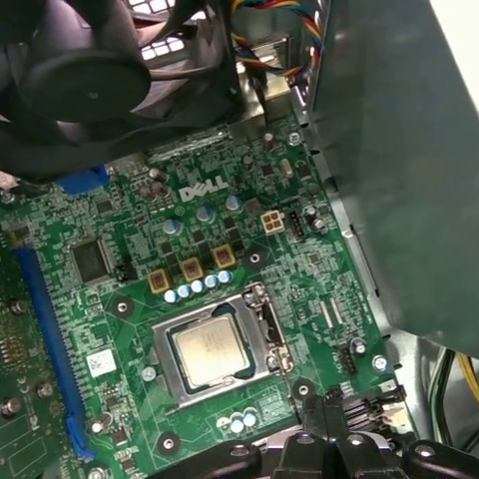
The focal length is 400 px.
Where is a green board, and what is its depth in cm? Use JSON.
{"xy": [302, 263], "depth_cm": 21.7}
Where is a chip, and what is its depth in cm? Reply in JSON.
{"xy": [90, 258], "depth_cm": 21.0}
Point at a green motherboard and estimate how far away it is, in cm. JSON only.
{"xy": [205, 291], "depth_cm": 21.2}
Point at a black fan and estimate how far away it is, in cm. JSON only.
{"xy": [72, 99], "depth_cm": 12.0}
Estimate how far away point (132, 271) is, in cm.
21.0
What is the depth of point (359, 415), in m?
0.215
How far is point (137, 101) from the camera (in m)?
0.134
